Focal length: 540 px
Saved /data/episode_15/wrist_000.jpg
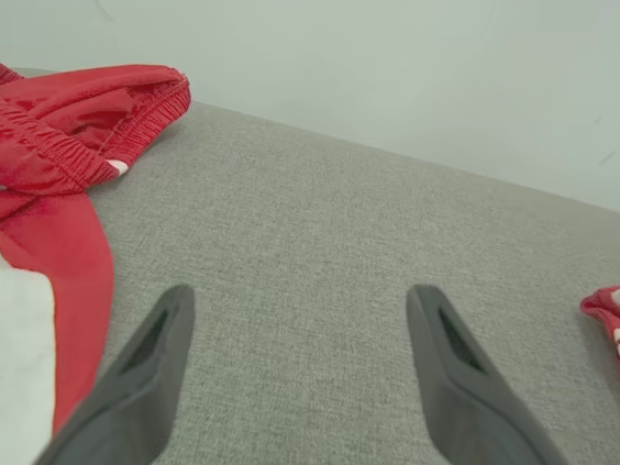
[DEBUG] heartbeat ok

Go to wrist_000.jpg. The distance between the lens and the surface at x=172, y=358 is 86 mm.
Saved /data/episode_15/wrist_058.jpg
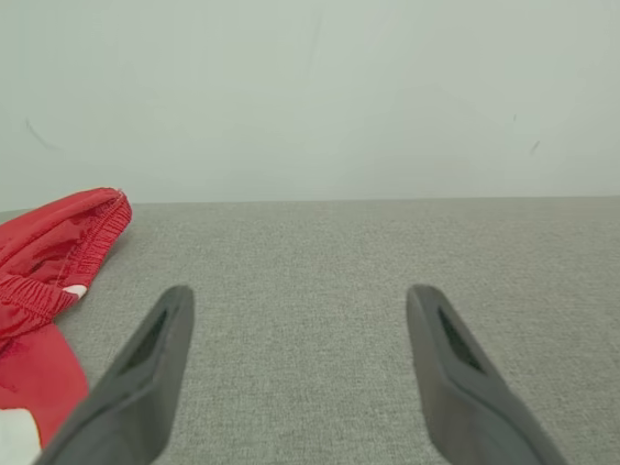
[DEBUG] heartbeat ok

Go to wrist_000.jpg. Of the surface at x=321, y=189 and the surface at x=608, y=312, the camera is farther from the surface at x=321, y=189.
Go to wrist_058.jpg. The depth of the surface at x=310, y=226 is 386 mm.
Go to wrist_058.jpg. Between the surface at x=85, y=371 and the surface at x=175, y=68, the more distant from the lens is the surface at x=175, y=68.
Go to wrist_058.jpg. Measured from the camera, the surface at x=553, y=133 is 618 mm away.
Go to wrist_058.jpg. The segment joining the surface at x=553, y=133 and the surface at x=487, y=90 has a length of 97 mm.
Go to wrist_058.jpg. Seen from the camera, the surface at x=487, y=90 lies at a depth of 591 mm.
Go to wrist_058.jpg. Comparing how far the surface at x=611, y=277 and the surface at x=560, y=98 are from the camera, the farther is the surface at x=560, y=98.
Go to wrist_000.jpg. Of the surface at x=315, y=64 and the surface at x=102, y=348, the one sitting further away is the surface at x=315, y=64.
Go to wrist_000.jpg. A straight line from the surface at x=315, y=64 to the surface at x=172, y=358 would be 498 mm long.
